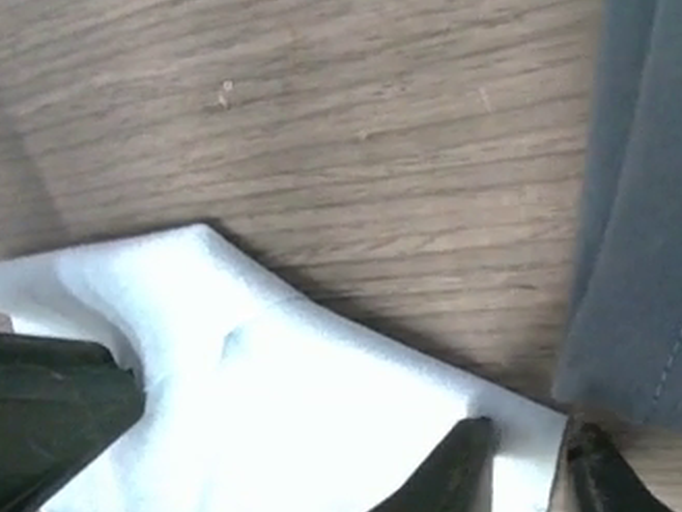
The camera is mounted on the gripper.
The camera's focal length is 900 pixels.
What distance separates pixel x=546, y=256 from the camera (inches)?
Depth: 5.2 inches.
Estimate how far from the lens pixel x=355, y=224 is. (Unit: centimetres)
Estimated at 15.1 centimetres.
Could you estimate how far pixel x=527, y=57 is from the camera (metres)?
Roughly 0.121 metres from the viewpoint.
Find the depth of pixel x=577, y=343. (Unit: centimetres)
Roughly 12.7 centimetres.
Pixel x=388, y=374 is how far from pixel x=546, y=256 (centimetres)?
approx 3.8 centimetres
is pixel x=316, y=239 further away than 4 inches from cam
Yes.
